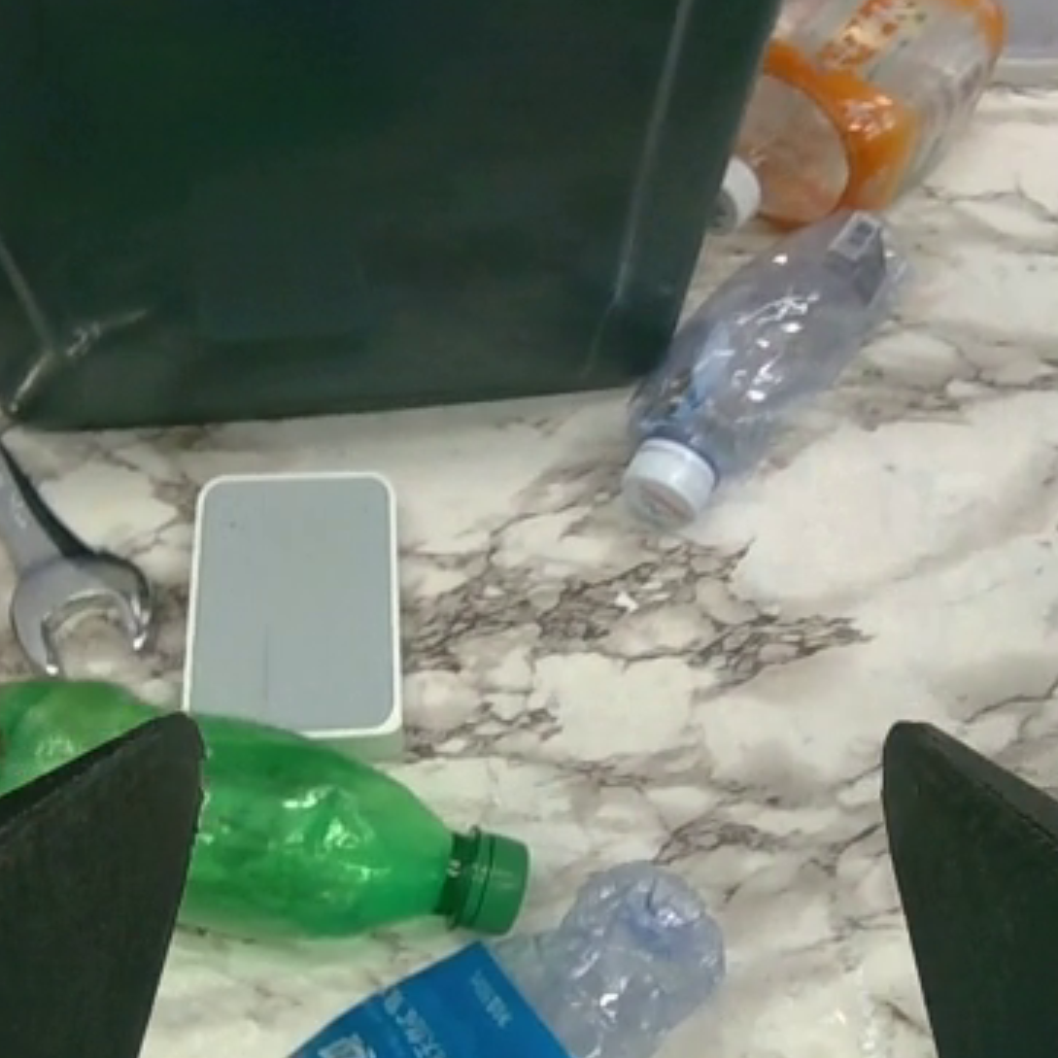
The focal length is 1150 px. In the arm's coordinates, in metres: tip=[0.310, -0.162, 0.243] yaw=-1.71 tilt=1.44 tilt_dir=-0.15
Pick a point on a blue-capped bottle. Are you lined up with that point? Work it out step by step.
Blue-capped bottle: pixel (788, 324)
Going straight down, the gripper lands at: (489, 1027)
Gap right in the picture ≈ 0.104 m
Gap up in the picture ≈ 0.268 m
Picture right, in the arm's axes = (cos(yaw), sin(yaw)) = (cos(-1.71), sin(-1.71)) = (-0.139, -0.990)
Picture up, in the arm's axes = (-sin(yaw), cos(yaw)) = (0.990, -0.139)
Move = gap right · picture right + gap up · picture up = 0.104 · (-0.139, -0.990) + 0.268 · (0.990, -0.139) = (0.251, -0.140) m
Goal = tip + move = (0.310, -0.162) + (0.251, -0.140) = (0.561, -0.302) m
Distance to move = √(0.251² + (-0.140)²) = 0.287 m
Lined up (within 0.02 m)? 0.287 ≥ 0.02, so no
